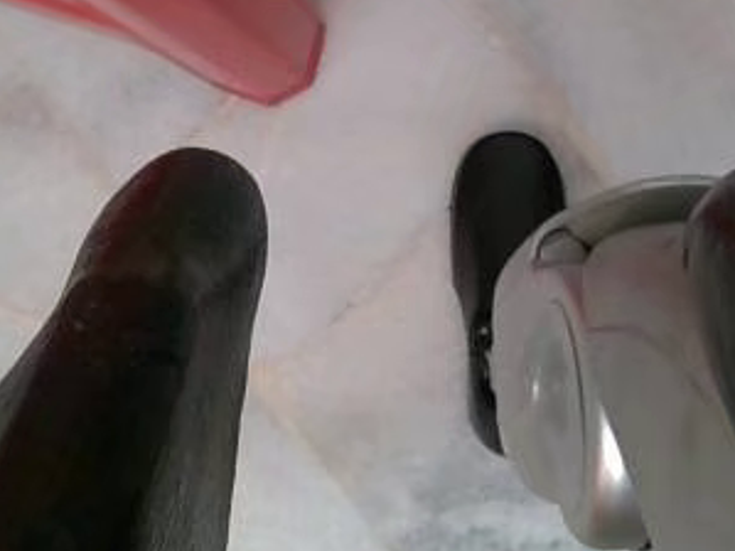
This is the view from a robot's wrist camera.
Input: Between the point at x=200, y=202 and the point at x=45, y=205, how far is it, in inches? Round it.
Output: 24
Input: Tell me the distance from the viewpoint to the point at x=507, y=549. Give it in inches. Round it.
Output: 25
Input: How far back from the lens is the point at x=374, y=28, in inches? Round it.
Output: 25
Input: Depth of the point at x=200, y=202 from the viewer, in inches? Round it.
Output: 4
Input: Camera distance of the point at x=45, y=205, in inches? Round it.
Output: 26
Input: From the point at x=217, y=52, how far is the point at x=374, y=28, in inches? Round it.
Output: 6
